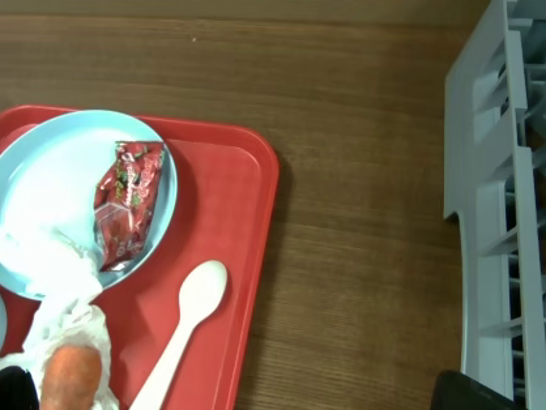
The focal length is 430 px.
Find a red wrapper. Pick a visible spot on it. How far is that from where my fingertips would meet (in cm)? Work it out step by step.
Where the fingertips would meet: at (229, 389), depth: about 9.5 cm
Red wrapper: at (128, 184), depth: about 36.3 cm
Forward = object depth - fingertip depth = 36.3 - 9.5 = 26.8 cm
Right of the fingertips: about -8.7 cm
Down from the fingertips: about -7.7 cm
Total distance = sqrt(forward^2 + right^2 + down^2) = sqrt(26.8^2 + (-8.7)^2 + (-7.7)^2) = 29.2 cm
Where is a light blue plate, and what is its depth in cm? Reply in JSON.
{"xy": [45, 175], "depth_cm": 39.9}
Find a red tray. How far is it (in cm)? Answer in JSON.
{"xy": [225, 157], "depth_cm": 38.5}
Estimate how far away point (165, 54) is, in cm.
44.7
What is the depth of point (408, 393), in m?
0.296
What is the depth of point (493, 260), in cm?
26.5
